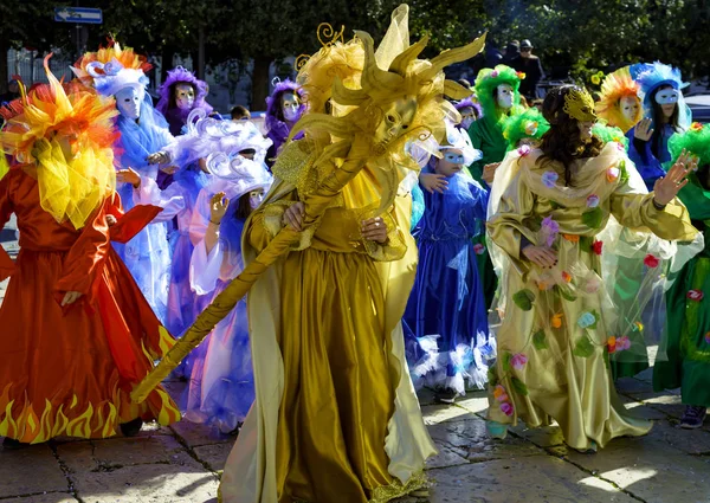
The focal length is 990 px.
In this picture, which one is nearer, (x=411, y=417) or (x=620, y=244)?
(x=411, y=417)

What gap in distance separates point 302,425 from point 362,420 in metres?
0.25

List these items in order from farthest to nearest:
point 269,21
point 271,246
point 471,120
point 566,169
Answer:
point 269,21 > point 471,120 > point 566,169 > point 271,246

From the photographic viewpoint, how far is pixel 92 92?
16.9 ft

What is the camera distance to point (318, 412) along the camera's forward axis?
407 cm

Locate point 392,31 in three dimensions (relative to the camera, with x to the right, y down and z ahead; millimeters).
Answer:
(141, -834, 3746)

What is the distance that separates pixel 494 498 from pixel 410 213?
1310mm

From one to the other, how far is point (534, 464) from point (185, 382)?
94.6 inches

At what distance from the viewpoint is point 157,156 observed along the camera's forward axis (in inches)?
264

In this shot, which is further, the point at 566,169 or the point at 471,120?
the point at 471,120

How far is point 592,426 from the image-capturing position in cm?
487

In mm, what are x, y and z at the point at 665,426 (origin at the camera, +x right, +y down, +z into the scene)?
(1682, 949, 5352)

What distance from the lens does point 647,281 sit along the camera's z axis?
5465 millimetres

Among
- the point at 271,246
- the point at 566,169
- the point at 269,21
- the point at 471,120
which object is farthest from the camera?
the point at 269,21

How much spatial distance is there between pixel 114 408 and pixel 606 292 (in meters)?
2.53

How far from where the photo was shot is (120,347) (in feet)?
16.1

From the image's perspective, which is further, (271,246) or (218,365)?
(218,365)

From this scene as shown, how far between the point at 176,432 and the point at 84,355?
664 millimetres

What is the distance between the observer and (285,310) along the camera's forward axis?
162 inches

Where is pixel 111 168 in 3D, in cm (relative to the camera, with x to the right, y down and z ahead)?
(-125, -42, 507)

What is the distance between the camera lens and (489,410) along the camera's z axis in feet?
16.4

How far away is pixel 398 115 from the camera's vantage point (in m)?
3.61

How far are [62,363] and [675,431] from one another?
3.20 meters
